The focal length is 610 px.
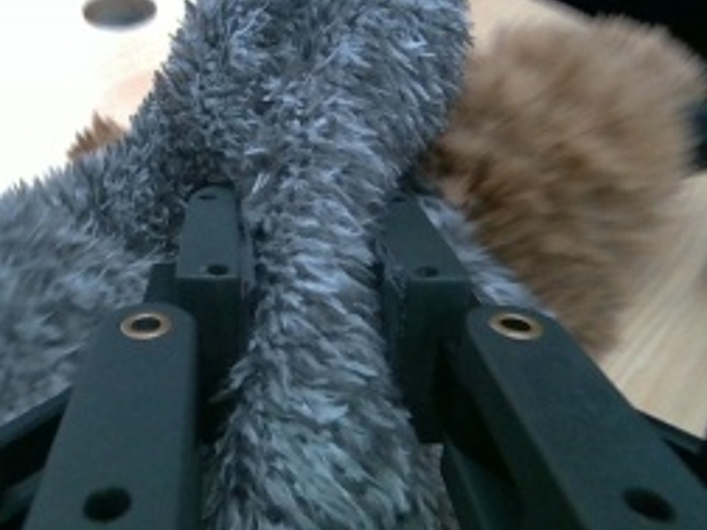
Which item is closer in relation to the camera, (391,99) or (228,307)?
(228,307)

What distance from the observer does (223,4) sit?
10.8 centimetres

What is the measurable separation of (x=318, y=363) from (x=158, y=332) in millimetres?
22

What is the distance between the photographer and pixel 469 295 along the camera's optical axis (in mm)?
86

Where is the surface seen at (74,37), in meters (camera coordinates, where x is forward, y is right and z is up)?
(0.359, -0.177, 0.145)

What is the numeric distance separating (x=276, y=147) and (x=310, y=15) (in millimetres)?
26

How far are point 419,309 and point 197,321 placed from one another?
0.099 ft

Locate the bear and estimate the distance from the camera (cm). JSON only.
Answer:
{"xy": [565, 161], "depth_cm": 16.1}

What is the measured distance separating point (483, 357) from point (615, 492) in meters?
0.02

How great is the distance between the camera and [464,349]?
0.258 feet

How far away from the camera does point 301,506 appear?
74mm

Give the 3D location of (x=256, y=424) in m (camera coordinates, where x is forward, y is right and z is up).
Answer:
(0.078, -0.013, -0.021)

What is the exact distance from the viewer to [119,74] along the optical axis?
342 millimetres

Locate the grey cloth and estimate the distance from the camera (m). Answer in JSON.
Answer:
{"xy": [324, 91], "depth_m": 0.101}

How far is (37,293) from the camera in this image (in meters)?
0.11

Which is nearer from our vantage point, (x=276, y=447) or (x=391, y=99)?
(x=276, y=447)

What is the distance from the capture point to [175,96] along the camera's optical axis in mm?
115

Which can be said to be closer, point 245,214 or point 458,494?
point 458,494

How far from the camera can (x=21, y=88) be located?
1.054ft
